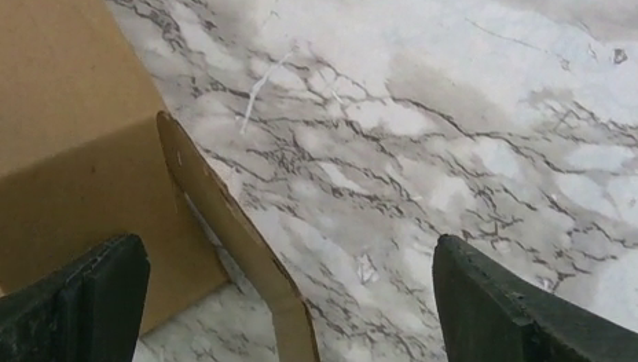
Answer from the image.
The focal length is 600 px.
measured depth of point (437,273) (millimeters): 146
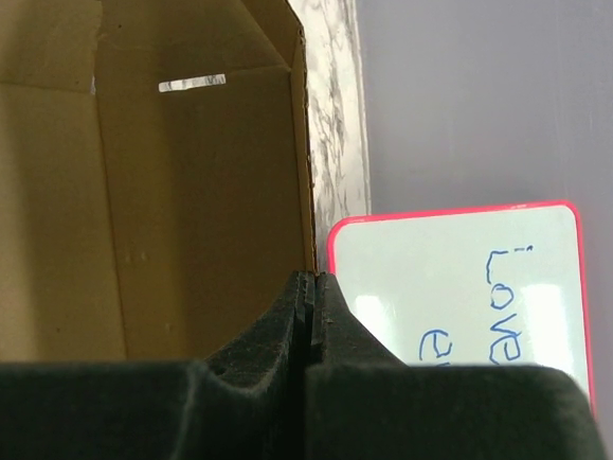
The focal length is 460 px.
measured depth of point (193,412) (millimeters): 34
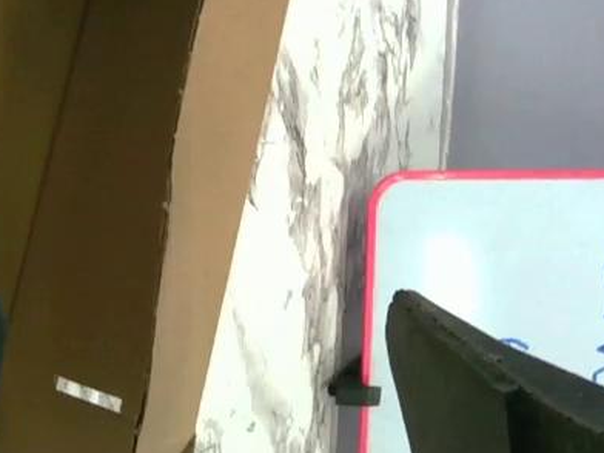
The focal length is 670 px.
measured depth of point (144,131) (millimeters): 231
